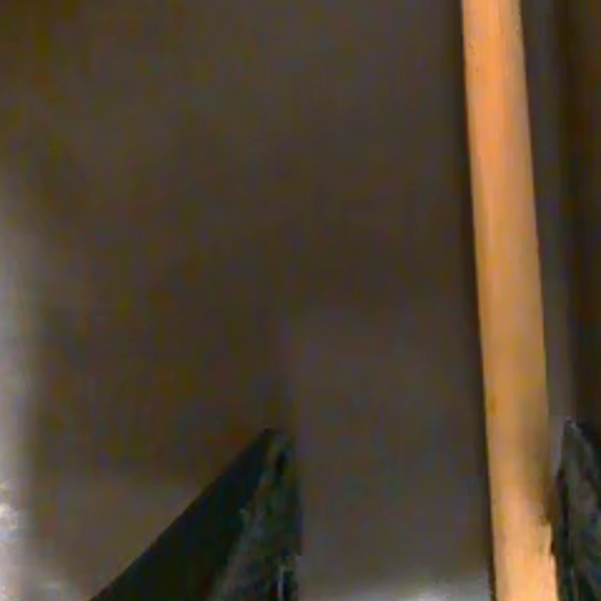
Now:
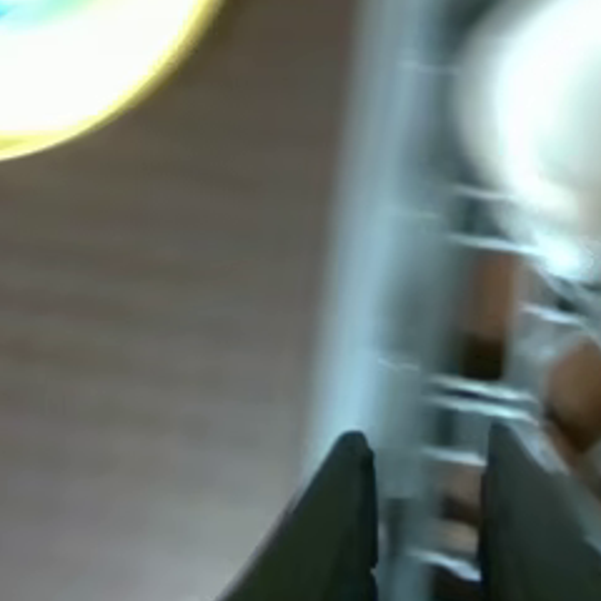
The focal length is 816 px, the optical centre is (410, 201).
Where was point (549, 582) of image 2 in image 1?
on the gripper
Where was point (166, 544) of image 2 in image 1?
out of view
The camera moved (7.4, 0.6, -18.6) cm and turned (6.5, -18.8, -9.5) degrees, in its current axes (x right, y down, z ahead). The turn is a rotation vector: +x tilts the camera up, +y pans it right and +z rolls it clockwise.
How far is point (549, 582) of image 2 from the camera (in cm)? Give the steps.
Same point in image 1: it moves with the camera, so can't triangulate
Depth ≈ 6.0 cm
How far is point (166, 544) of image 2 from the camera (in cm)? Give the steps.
Same point in image 1: out of view, so can't triangulate
Depth ≈ 27.4 cm
